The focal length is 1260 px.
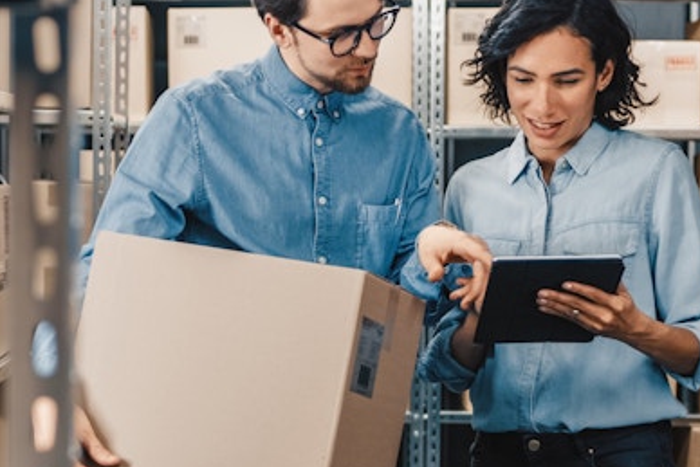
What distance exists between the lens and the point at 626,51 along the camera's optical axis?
79.7 inches

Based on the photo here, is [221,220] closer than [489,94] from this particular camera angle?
Yes

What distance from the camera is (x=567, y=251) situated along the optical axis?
1.90m

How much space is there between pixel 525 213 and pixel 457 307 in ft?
0.58

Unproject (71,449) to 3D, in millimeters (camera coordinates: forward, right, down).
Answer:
(652, -145, 113)

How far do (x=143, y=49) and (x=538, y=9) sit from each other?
5.83 ft

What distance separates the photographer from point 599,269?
170cm

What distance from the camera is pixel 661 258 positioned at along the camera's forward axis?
1.85m

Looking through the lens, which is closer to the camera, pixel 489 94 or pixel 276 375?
pixel 276 375

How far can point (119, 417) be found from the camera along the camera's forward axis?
143 centimetres

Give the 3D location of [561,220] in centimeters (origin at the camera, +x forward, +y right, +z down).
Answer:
(191, 32, -2)

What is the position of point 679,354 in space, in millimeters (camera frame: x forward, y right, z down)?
(1785, 461, 169)

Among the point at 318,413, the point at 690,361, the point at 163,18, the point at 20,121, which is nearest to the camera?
the point at 20,121

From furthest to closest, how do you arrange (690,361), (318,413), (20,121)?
(690,361) > (318,413) > (20,121)

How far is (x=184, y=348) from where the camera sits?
4.62 feet

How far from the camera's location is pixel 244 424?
1.39 metres

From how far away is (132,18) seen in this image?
349 cm

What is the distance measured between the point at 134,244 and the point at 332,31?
399 mm

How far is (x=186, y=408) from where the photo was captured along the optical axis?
140cm

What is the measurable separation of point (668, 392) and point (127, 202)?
0.83 meters

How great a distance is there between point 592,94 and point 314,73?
0.54 metres

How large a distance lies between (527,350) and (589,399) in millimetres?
138

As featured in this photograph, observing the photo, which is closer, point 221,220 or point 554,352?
point 221,220
